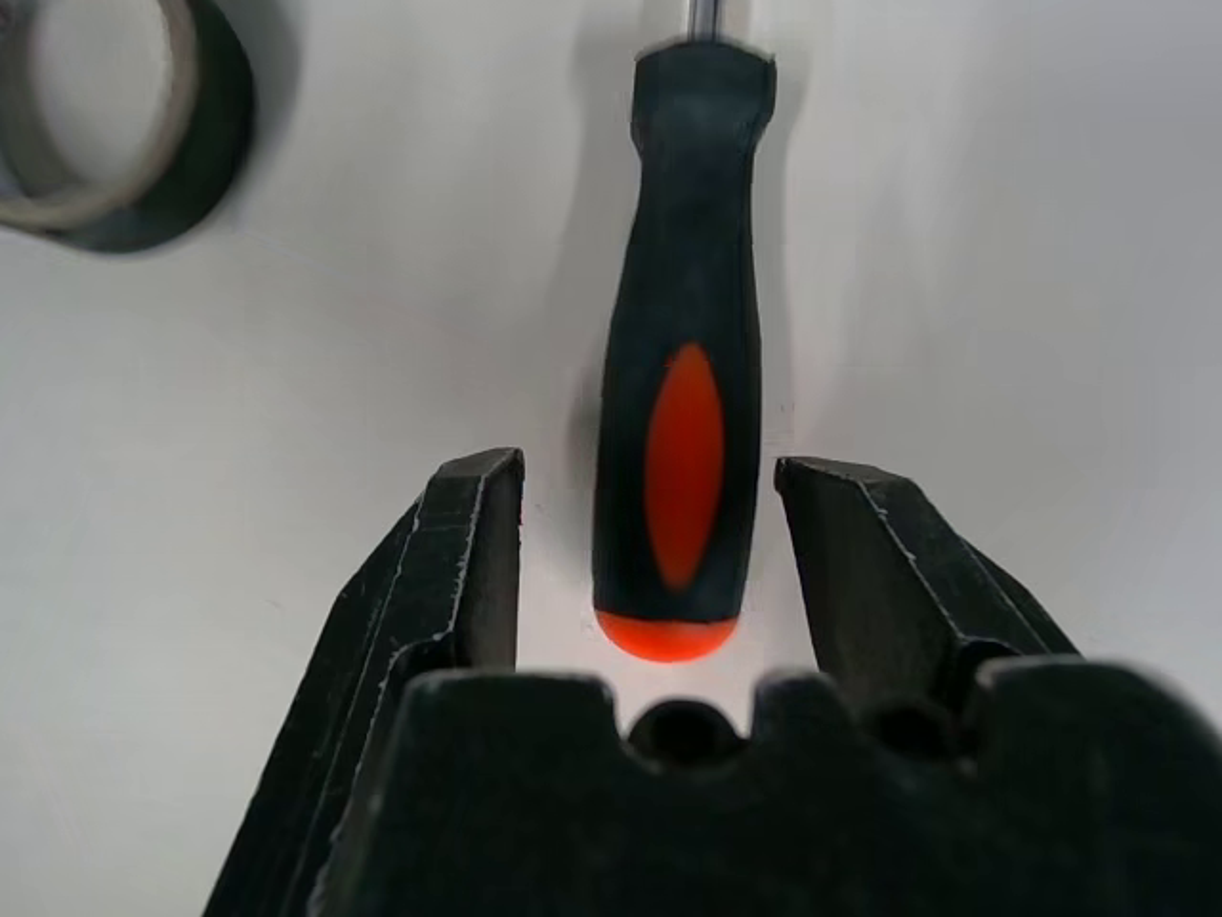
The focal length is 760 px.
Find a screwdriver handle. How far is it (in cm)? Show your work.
Location: (671, 449)
Opposite edges: (665, 660), (703, 41)
Size in pixels = √((703 − 665)² + (660 − 41)²) = 620 px
Physical size ≈ 9.0 cm
Depth = focal length × physical size ÷ size in pixels = 760 × 9.0 ÷ 620 = 11.0 cm
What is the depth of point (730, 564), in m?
0.11
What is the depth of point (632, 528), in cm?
11.1
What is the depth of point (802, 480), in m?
0.11
